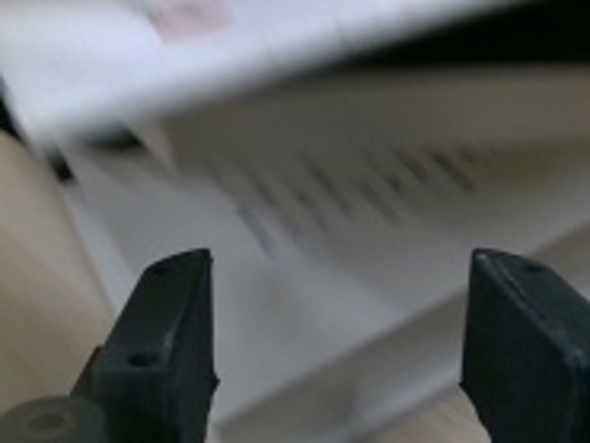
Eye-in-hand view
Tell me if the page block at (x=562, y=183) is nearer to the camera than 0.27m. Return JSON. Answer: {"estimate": true}
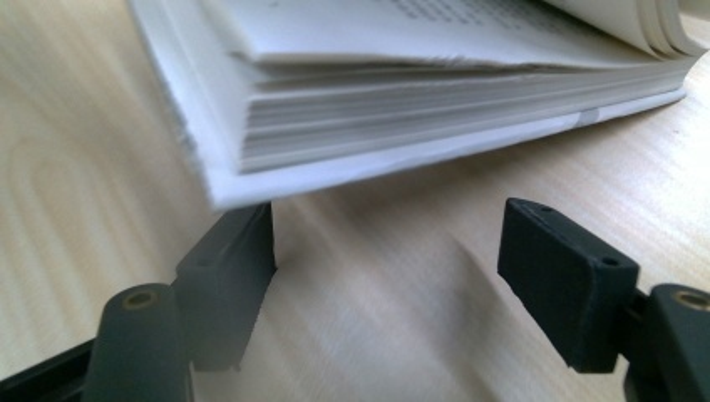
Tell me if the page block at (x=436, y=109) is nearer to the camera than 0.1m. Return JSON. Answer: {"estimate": true}
